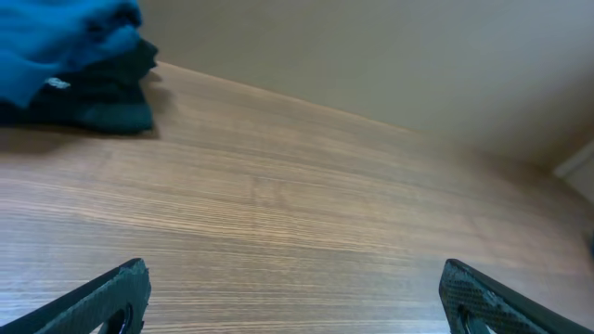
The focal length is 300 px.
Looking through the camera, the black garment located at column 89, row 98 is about 33.7 centimetres away.
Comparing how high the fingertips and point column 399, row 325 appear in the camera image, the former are higher.
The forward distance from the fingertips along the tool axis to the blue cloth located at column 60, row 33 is 24.4 centimetres.
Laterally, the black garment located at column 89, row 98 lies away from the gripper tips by 23.5 centimetres left.
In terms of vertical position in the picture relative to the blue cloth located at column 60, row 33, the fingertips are further down.
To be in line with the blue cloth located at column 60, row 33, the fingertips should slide 22.9 centimetres left.
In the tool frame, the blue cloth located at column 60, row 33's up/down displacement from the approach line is 6.2 centimetres up.
